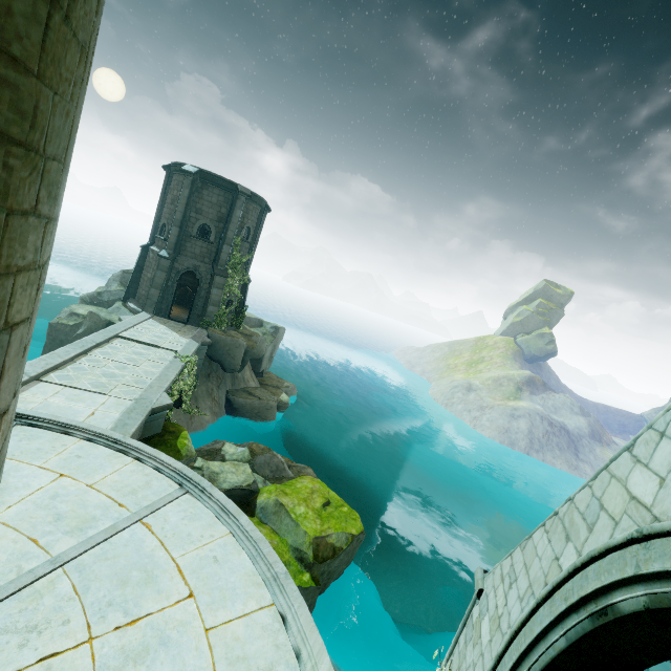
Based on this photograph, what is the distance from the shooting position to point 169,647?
4906mm

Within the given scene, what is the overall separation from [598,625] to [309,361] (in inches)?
2684

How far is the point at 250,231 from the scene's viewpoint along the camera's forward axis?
2438cm

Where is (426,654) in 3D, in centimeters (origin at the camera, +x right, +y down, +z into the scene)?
(384, 1353, 1422)

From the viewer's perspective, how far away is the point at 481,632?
16.4 ft

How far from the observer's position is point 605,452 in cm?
4078

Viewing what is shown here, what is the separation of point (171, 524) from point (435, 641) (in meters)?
15.1

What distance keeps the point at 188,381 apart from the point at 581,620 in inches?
699

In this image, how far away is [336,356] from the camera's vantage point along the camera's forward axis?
73062mm

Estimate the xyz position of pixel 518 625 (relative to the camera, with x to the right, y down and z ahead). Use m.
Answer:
(2.13, 3.38, 3.91)

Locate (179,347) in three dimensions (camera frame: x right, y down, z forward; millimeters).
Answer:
(-8150, 631, 17562)

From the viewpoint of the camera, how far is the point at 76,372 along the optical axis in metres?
11.7

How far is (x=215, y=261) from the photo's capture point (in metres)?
22.6

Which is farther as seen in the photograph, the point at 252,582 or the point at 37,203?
the point at 252,582

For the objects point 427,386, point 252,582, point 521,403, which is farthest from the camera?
point 427,386

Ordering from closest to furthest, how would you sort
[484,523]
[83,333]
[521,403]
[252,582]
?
1. [252,582]
2. [83,333]
3. [484,523]
4. [521,403]

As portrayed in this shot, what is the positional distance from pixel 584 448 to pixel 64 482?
49917mm

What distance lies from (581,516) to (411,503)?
32.7 meters

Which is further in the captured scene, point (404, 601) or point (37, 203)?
point (404, 601)

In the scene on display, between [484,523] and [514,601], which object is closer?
[514,601]

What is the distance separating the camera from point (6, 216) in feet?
6.23

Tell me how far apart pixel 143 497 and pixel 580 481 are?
4335 cm

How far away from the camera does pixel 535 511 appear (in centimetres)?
3150
